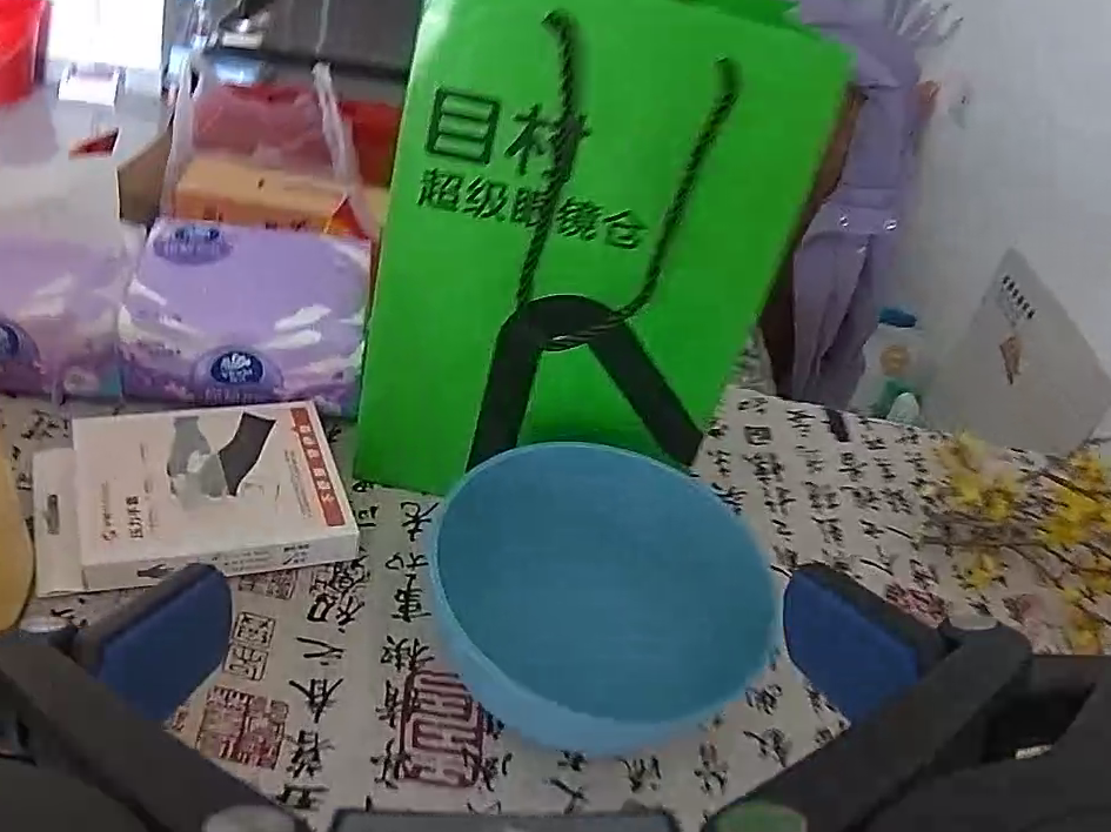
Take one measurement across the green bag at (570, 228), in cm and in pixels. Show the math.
Actual span ≈ 16.6 cm
Opposite edges: (391, 195), (777, 266)
Span in the image = sqrt((777 - 391)^2 + (266 - 195)^2) = 392 px
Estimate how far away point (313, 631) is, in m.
0.364
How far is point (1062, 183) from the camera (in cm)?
127.5
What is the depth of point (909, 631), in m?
0.102
